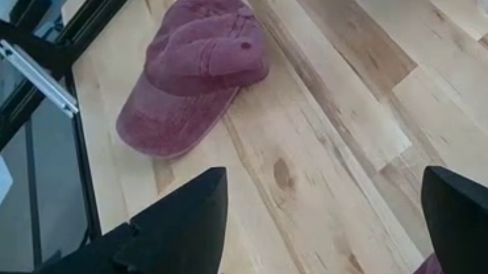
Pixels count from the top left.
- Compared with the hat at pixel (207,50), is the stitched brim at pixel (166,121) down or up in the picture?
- down
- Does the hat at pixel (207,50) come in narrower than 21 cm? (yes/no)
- yes
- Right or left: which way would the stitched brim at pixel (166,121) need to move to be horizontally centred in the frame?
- right
